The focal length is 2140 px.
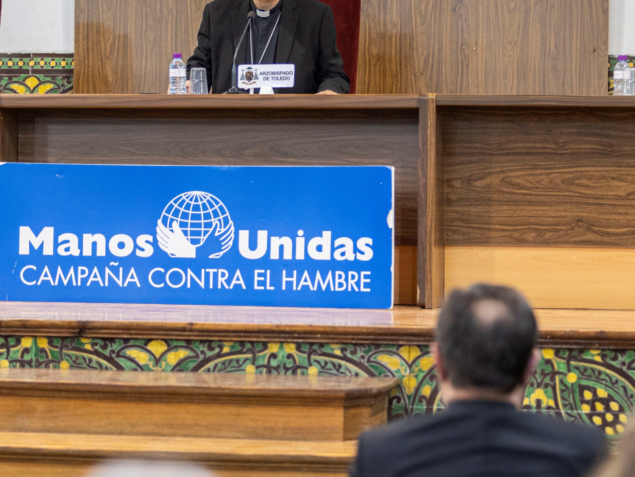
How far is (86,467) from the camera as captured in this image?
458 cm

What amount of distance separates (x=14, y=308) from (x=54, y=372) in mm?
742

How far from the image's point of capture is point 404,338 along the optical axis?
5112mm

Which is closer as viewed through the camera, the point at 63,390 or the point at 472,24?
the point at 63,390

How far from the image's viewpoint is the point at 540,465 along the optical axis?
9.07ft

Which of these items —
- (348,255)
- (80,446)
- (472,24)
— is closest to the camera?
(80,446)

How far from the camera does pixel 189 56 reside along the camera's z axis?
9676 mm

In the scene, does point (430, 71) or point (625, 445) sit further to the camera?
point (430, 71)

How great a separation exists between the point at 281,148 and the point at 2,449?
2.36 meters

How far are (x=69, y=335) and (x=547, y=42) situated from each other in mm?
4806

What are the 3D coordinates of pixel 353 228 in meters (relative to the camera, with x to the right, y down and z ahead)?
(0.10, -0.03, 5.94)

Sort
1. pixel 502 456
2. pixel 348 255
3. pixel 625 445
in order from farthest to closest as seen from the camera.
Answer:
pixel 348 255
pixel 502 456
pixel 625 445

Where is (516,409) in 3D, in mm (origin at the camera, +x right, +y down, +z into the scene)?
(271, 233, 2923)

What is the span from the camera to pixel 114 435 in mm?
4865

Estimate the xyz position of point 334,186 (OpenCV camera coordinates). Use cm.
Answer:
(5, -15, 600)

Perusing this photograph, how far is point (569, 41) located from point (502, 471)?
7053 mm

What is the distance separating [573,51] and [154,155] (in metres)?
3.26

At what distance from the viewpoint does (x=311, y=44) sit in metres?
8.39

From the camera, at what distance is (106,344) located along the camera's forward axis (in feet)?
17.3

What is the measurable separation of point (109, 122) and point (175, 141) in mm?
240

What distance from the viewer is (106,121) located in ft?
22.8

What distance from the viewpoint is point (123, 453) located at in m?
4.57

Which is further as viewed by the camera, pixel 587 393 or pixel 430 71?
pixel 430 71
